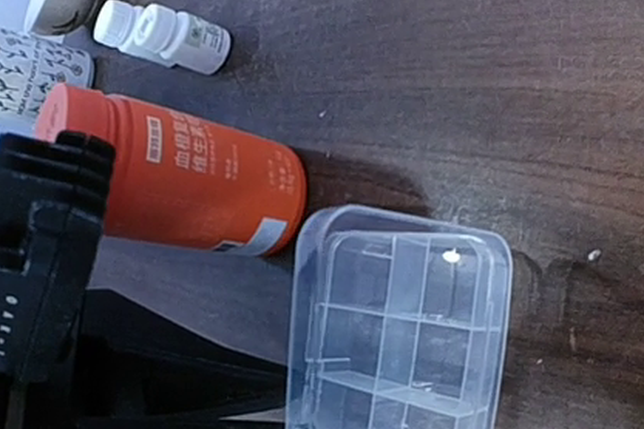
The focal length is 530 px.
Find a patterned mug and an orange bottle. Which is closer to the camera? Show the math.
Patterned mug: pixel (17, 67), depth ≈ 41.3 cm
Orange bottle: pixel (199, 182), depth ≈ 18.6 cm
Depths: 18.6 < 41.3
Closer: orange bottle
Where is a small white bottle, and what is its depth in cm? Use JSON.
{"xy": [189, 42], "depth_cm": 26.8}
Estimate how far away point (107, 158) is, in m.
0.093
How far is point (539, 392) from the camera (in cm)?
13.7
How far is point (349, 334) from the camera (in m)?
0.176
